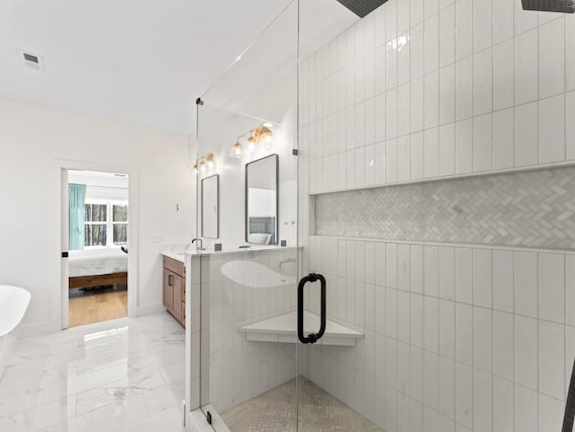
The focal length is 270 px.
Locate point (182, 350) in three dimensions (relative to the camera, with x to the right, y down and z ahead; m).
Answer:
(-1.05, 1.34, 2.67)

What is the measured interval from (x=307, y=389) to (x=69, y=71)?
327 centimetres

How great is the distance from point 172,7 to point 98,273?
14.4 feet

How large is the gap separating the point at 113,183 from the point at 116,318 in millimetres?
3588

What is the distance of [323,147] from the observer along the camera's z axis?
2.01 metres

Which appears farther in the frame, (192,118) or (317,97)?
(192,118)

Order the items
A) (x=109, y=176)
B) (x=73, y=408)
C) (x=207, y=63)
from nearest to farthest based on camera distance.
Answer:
(x=73, y=408), (x=207, y=63), (x=109, y=176)

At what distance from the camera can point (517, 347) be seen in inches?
44.4

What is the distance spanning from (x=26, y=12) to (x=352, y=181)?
2.36 metres

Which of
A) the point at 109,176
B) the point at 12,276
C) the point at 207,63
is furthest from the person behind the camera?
the point at 109,176

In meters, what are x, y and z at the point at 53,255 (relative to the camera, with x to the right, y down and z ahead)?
(-2.75, 0.46, 3.09)

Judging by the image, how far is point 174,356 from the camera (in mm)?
2532

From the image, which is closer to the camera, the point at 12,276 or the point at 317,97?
the point at 317,97

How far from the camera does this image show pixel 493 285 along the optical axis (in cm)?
119

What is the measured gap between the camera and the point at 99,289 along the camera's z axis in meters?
4.86

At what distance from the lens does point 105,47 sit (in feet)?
6.66

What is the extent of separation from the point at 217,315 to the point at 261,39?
1943 millimetres

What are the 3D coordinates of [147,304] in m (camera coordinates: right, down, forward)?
(-1.95, 1.21, 3.68)

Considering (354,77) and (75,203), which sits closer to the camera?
(354,77)

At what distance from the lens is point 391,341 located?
1592 mm

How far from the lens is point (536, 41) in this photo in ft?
3.52

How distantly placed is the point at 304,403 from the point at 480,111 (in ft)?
6.39

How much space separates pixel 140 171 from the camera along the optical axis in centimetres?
369
